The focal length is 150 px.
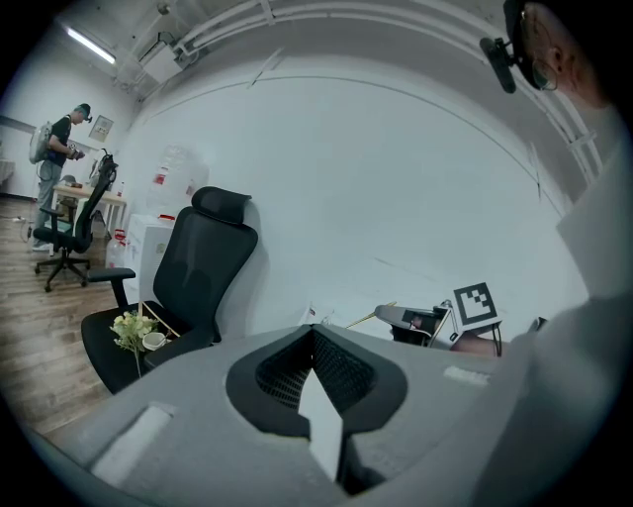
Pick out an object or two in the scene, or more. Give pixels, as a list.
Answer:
- person (56,149)

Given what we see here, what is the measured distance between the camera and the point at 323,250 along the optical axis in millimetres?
675

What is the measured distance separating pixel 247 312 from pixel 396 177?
3.347 ft

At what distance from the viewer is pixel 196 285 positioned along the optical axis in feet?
1.90

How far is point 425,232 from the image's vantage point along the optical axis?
59.9 cm

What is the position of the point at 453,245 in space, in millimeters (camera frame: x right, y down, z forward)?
(671, -32, 573)

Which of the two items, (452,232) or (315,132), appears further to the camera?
(315,132)

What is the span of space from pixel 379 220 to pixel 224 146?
1.08 metres

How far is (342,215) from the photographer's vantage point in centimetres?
66.3

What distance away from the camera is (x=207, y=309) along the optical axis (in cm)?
56.2

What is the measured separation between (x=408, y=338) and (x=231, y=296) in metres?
0.83

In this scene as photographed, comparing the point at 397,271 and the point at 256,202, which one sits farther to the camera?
the point at 256,202

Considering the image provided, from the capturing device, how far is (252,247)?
63.3cm

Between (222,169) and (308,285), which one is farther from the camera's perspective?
(222,169)

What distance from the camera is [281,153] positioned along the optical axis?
0.72 m

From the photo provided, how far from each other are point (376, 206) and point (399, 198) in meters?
0.12

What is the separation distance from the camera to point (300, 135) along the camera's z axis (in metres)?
0.70

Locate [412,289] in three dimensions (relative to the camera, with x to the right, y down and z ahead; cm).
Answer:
(44.9, 17.5, 60.5)
